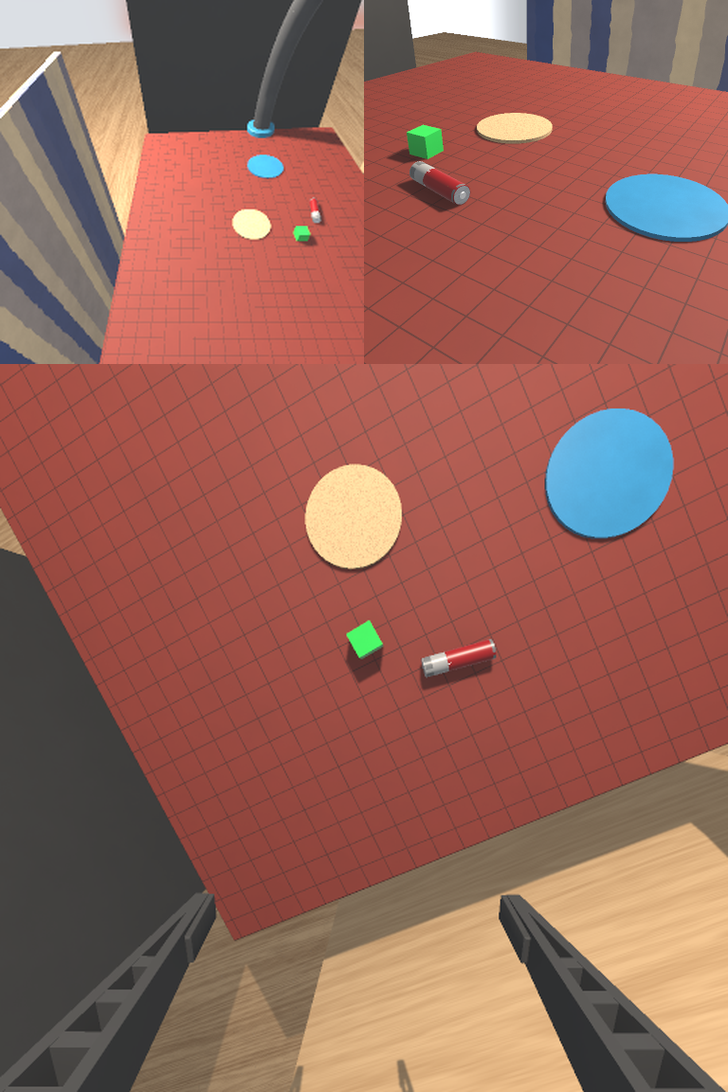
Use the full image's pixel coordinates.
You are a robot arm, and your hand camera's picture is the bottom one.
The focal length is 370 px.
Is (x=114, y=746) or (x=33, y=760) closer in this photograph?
(x=33, y=760)

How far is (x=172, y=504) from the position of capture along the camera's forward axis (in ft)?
1.19

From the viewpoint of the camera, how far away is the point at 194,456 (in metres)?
0.35

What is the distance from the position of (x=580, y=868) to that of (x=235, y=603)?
571mm

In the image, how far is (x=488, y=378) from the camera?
1.065ft

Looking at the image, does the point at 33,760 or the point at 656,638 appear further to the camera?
the point at 33,760

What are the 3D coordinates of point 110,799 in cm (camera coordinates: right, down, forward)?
(-39.9, 11.4, 58.0)

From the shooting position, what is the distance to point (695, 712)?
34.6cm

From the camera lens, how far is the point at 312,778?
38.6cm

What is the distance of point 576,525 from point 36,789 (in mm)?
684

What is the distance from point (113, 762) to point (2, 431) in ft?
1.44

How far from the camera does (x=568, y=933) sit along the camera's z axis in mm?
446

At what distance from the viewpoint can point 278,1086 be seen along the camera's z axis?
5.105ft

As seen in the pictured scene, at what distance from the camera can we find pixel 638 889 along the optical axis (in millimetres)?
462

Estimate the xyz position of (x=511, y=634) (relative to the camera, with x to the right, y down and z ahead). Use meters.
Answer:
(0.137, -0.087, 0.350)

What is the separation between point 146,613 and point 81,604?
2.80 inches
